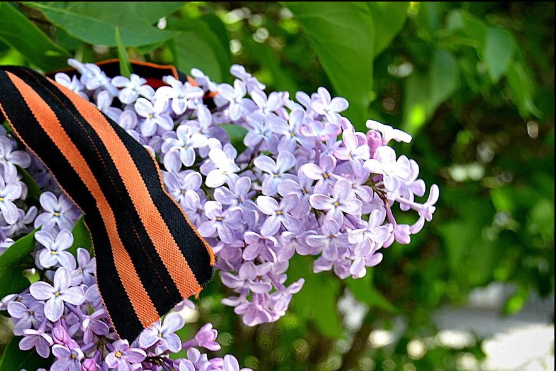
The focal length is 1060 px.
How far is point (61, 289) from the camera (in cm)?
32.6
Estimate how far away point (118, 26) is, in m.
0.440
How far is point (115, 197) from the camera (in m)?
0.340
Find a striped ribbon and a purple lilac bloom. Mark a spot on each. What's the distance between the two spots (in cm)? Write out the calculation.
Striped ribbon: at (103, 189), depth ≈ 34.2 cm
Purple lilac bloom: at (230, 219), depth ≈ 34.4 cm
Difference across the image ≈ 4.2 cm
Depth difference = 34.4 − 34.2 = 0.2 cm
Distance = √(difference across the image² + depth difference²) = √(4.2² + 0.2²) = 4.2 cm
